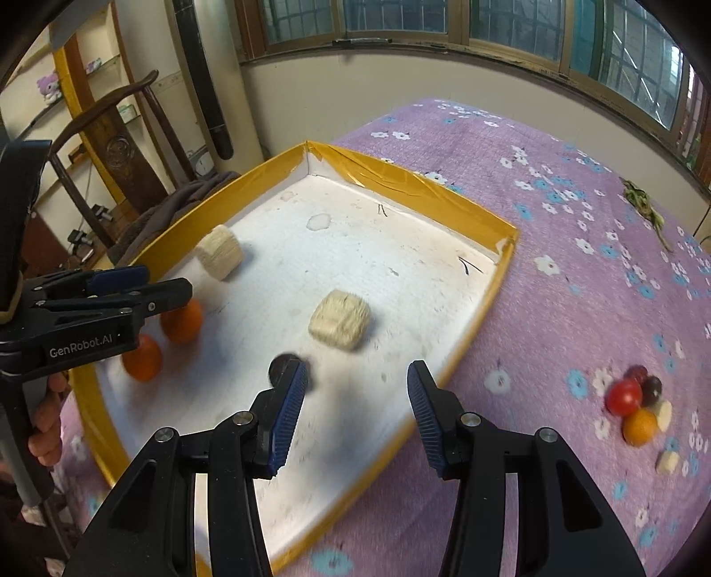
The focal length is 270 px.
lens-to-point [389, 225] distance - 23.1cm
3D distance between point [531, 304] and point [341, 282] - 15.1cm
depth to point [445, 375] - 12.5cm
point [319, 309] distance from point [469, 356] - 10.2cm
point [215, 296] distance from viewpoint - 19.8cm
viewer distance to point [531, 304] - 18.2cm
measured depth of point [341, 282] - 20.1cm
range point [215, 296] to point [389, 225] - 15.7cm
